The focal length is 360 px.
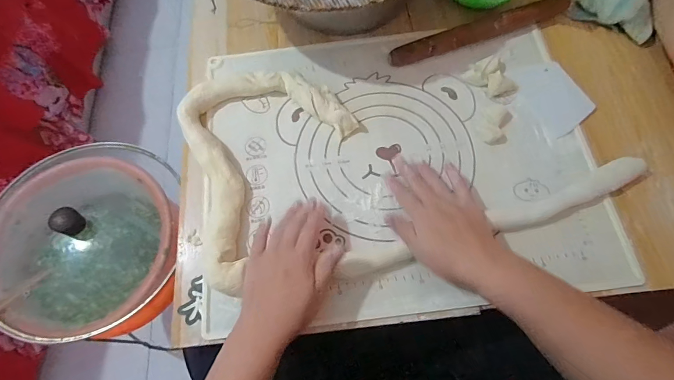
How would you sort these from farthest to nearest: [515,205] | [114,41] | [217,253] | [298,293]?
[114,41] > [515,205] > [217,253] > [298,293]

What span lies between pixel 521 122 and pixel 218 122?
417 mm

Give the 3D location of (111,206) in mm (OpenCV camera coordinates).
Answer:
(-428, 30, 681)

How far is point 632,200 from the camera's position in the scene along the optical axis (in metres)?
0.441

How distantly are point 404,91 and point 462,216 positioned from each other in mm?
215

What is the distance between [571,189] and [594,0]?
32.3 cm

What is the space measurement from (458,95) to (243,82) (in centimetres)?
30.3

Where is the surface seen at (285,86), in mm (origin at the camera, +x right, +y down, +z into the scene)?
(-72, -145, 503)

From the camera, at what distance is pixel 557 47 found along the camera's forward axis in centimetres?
53.3

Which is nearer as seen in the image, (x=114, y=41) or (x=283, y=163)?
(x=283, y=163)

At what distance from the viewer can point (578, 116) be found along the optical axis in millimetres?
490

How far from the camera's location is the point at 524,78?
20.10 inches

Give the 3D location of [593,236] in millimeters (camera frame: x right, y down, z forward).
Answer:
(303, 55, 424)

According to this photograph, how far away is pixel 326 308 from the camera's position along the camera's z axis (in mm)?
408

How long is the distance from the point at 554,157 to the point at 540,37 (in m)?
0.205

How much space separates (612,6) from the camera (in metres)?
0.531

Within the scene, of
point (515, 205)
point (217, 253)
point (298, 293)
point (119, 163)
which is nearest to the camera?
point (298, 293)

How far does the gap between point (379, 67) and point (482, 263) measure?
0.317 metres

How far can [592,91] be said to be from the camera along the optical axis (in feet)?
1.654

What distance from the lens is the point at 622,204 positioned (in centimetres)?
44.2

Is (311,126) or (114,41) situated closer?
(311,126)

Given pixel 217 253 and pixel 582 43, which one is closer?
pixel 217 253

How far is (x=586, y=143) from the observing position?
47.1cm
